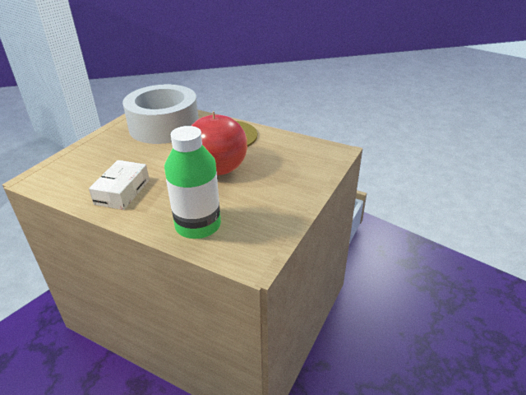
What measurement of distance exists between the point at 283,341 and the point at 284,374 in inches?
3.18

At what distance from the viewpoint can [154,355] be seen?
0.633 meters

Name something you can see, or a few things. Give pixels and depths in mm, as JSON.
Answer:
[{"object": "bottle", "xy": [192, 185], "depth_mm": 445}]

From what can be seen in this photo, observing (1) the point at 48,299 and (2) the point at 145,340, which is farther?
(1) the point at 48,299

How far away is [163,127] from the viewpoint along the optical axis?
64.4 cm

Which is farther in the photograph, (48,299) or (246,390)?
(48,299)

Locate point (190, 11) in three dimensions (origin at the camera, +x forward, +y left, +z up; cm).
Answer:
(388.5, 64.6, 165.3)

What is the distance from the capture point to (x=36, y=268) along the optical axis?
2123 millimetres

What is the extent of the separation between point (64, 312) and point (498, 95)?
387.7 cm

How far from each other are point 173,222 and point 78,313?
0.970 feet

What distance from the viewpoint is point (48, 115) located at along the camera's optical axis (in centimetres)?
295.9

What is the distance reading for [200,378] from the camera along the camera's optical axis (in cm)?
60.1

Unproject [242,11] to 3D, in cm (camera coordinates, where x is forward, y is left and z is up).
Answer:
(398.1, 19.1, 168.7)

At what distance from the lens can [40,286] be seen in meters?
2.029

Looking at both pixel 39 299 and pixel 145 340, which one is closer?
pixel 145 340

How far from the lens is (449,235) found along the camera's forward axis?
2273 millimetres

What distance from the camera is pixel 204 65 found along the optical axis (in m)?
4.195

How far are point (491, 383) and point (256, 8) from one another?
3.908m
